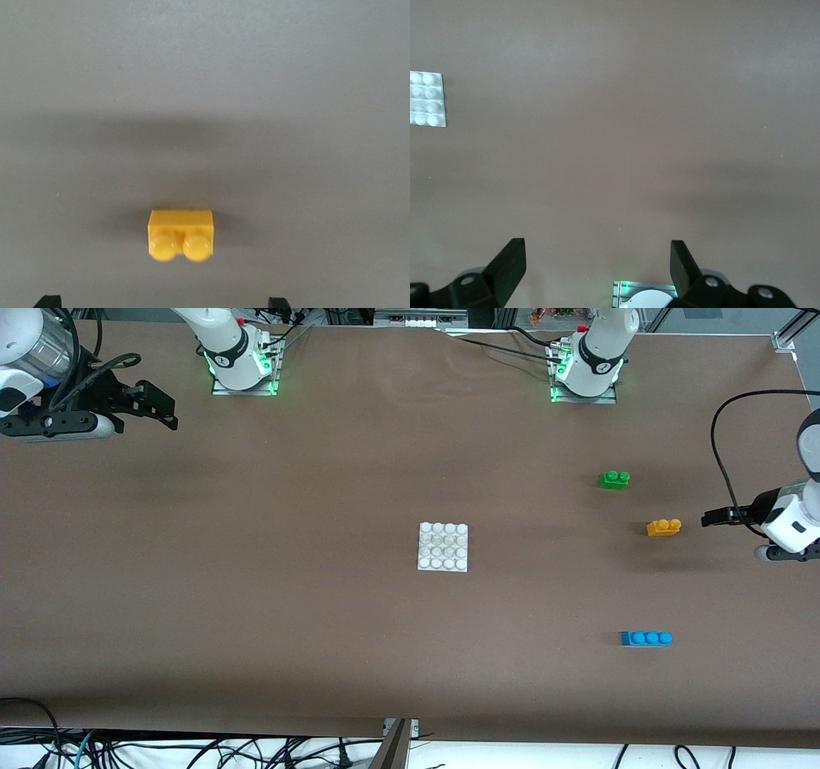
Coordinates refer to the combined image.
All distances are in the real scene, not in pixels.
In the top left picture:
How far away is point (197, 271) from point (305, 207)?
136mm

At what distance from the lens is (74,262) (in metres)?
0.373

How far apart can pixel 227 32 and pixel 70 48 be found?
0.143 m

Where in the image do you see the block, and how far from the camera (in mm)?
[181, 233], 323 mm

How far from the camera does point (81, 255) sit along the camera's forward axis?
14.61 inches

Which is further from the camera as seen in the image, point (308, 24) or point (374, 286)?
point (374, 286)

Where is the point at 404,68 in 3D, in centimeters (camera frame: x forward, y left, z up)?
(33.5, -18.5, 7.9)

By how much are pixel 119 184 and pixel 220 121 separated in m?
0.121

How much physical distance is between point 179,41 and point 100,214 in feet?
0.625

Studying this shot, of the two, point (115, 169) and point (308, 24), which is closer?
point (308, 24)

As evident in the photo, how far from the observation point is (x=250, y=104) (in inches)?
13.28

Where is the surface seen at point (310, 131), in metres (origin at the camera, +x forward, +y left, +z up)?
(0.346, -0.102, 0.022)

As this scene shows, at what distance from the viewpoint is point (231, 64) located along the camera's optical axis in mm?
328

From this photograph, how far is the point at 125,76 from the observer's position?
12.86 inches

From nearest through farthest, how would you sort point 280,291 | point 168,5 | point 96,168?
point 168,5, point 96,168, point 280,291

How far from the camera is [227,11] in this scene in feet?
1.039

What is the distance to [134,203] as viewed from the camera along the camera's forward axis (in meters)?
0.358

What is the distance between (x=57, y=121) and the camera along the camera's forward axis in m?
0.334
